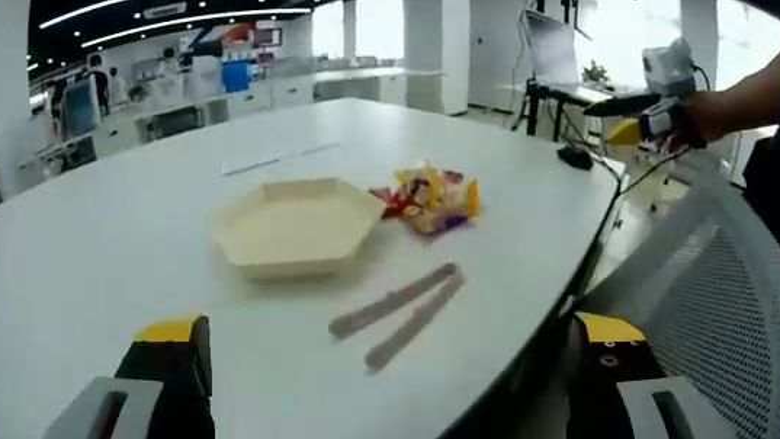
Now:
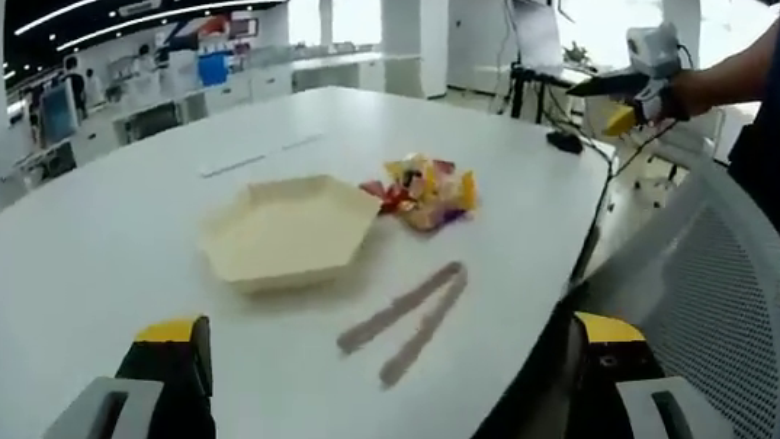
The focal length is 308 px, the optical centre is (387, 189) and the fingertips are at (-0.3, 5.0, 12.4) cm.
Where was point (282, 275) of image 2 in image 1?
[287, 262]
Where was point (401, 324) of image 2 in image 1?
[395, 316]
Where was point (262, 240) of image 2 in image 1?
[272, 234]
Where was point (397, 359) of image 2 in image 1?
[385, 346]
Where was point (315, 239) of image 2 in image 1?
[322, 235]
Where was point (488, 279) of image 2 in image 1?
[484, 281]
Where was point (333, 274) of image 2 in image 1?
[334, 266]
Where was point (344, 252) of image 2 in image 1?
[346, 246]
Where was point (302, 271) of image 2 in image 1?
[306, 260]
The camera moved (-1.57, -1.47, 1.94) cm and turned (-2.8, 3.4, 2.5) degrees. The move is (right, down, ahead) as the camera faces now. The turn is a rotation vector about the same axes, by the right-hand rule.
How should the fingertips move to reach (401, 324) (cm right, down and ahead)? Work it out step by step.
Match in image 1: (395, 316)
Lens distortion: too large to triangulate
Depth by eye: about 24.6 cm
Right of the camera: about 1.2 cm
Down from the camera: about 11.6 cm
From the fingertips = (right, down, depth) - fingertips = (1.2, 11.6, 24.6) - (-0.3, 5.0, 12.4) = (1.5, 6.6, 12.2) cm
Between the fingers? no
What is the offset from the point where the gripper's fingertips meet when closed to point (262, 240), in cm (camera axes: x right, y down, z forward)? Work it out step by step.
Match in image 1: (272, 234)
Lens distortion: small
Without the rotation = (272, 234) rotated by (2.8, -3.4, -2.5) degrees = (253, 225)
Shift in y = 225 - 240 = -15 px
Pixels from centre = 225 - 189 = 36 px
Depth = (focal length * move down - pixels from centre * move ahead) / shift = (308 * (-1.47) - 36 * 1.94) / (-15) = (-452.76 - 69.84) / (-15) = -522.6 / (-15) = 34.8 cm
Right of the camera: about -15.3 cm
Down from the camera: about 6.2 cm
From the fingertips = (right, down, depth) - fingertips = (-15.3, 6.2, 34.8) - (-0.3, 5.0, 12.4) = (-15.0, 1.2, 22.4) cm
Between the fingers? no
